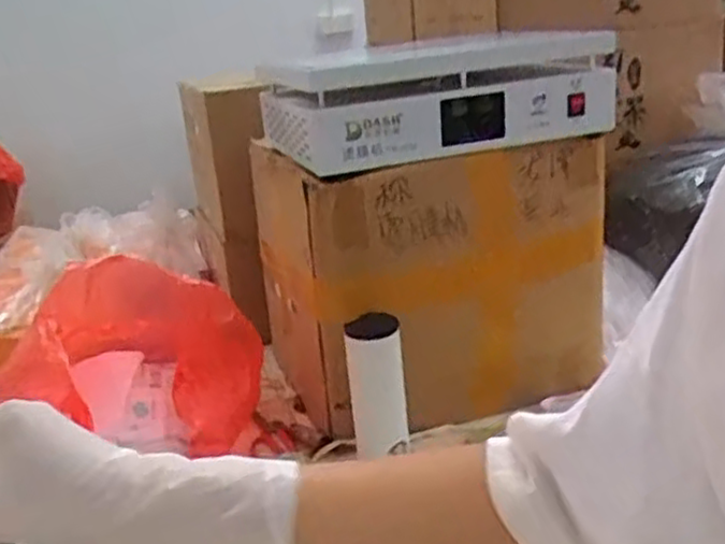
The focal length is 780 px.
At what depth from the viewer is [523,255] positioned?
1.071 metres

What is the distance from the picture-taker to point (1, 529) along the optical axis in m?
0.338

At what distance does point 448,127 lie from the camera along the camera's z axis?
98.4 cm

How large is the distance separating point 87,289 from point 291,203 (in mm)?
305

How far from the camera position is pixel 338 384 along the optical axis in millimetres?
1038

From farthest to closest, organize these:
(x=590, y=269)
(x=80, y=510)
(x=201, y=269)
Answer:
(x=201, y=269), (x=590, y=269), (x=80, y=510)

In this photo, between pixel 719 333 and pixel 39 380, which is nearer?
pixel 719 333

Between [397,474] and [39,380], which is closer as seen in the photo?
[397,474]

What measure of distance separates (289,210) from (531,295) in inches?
13.95

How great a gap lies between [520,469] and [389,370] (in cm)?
64.8

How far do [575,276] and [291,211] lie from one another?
16.20 inches

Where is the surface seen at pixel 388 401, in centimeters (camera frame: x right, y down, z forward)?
(3.4, 17.2, 103.8)

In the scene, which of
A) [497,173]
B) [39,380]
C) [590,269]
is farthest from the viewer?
[590,269]

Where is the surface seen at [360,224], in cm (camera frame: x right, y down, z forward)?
(-0.3, -5.9, 96.1)

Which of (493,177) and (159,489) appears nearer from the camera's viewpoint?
(159,489)

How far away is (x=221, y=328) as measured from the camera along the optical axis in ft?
3.546

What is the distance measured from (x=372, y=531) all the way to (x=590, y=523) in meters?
0.117

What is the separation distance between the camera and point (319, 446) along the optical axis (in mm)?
1053

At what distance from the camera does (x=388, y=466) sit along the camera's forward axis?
15.42 inches

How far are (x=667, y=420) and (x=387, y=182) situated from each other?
0.726m

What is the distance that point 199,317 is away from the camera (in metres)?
1.059

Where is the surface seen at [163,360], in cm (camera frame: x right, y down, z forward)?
(-31.7, 14.1, 122.9)

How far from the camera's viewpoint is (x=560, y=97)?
1021 millimetres
